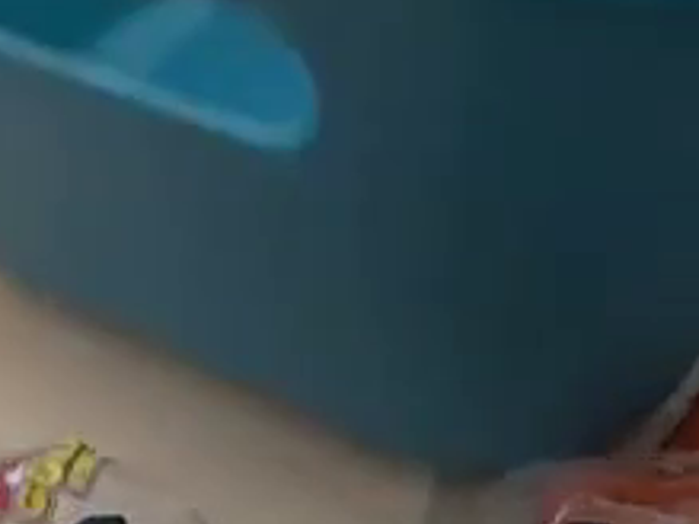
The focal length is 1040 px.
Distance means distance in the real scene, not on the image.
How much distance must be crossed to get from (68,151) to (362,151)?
0.129 feet

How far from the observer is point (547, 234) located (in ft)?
0.321

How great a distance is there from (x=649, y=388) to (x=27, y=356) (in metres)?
0.088

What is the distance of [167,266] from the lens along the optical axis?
127mm

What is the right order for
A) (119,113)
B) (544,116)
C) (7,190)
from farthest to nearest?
(7,190) > (119,113) > (544,116)

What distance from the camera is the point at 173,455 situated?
0.139 m

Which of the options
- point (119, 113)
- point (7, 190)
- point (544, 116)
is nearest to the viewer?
point (544, 116)

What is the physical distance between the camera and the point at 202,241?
0.120 m

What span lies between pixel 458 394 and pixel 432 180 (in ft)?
0.111

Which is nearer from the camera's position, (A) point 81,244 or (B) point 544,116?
(B) point 544,116

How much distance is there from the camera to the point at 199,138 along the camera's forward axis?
0.106 metres

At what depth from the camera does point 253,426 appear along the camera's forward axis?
0.473 feet

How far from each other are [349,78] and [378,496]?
0.213 ft

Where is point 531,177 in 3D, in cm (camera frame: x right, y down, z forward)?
(1.6, -0.7, 9.3)

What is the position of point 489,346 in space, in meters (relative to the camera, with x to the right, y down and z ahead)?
(0.015, 0.009, 0.113)

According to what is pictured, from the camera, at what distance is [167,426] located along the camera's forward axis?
0.470 ft

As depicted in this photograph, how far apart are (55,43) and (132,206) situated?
0.275 ft

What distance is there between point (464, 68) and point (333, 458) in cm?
7.0

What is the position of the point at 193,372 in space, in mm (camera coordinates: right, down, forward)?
(-23, 16, 151)

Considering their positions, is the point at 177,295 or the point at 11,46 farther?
the point at 177,295

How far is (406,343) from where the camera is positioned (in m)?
0.118

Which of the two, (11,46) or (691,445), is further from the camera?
(691,445)

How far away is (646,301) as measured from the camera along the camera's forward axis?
10.7 centimetres
